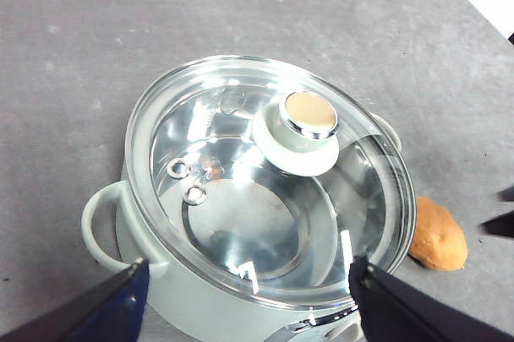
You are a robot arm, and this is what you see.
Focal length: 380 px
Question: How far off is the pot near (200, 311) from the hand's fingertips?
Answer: 15.7 cm

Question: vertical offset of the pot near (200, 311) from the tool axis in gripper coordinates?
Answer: down: 10.4 cm

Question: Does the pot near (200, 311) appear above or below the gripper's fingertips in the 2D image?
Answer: below

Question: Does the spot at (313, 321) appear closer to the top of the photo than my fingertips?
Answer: no

